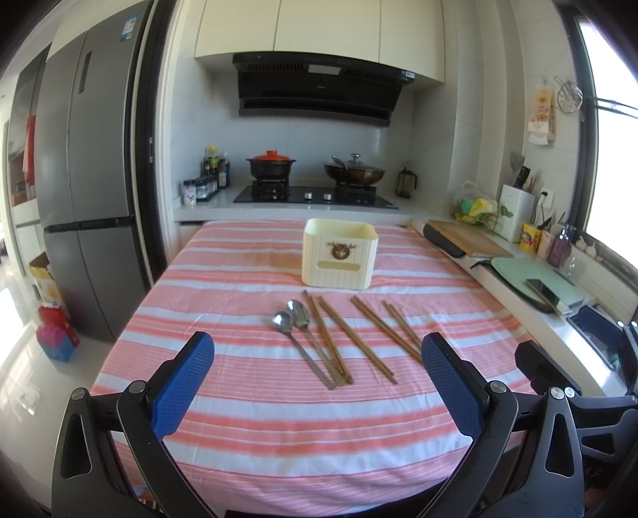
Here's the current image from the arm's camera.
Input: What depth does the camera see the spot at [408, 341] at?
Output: The spot at [408, 341] sits about 42 centimetres away.
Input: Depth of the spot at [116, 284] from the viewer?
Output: It's about 93 centimetres away.
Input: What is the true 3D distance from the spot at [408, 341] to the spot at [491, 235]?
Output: roughly 85 centimetres
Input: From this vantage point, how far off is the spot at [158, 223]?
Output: Its depth is about 83 centimetres.
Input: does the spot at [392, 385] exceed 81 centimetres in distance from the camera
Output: no
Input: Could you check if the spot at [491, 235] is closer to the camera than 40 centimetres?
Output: no
